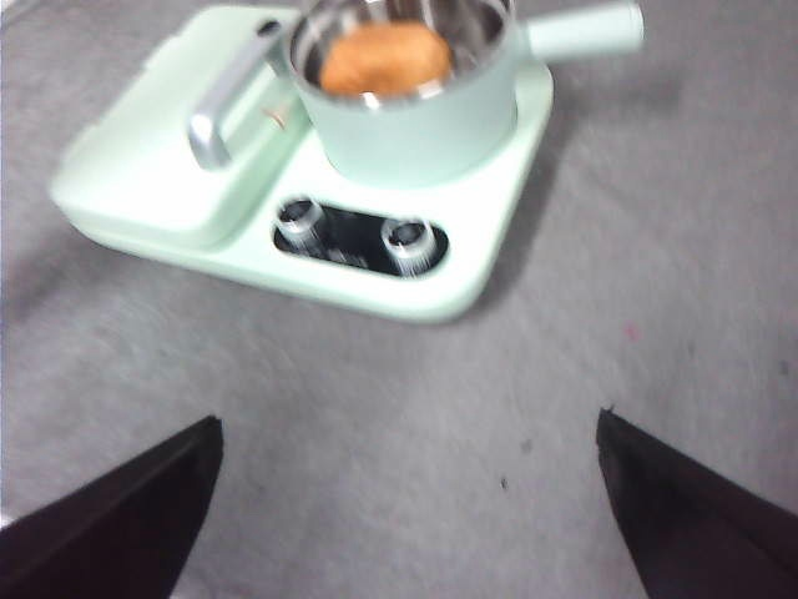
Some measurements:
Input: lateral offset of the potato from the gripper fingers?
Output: 0.6 inches left
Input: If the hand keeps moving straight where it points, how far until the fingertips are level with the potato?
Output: 11.5 inches
